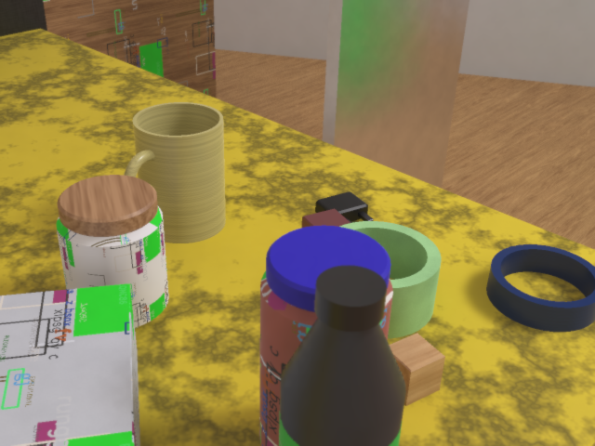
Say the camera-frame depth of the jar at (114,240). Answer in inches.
~20.2 inches
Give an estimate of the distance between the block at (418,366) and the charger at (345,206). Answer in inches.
~9.8 inches
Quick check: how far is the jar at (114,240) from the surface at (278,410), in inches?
~7.0 inches
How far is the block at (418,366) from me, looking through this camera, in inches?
~19.1 inches
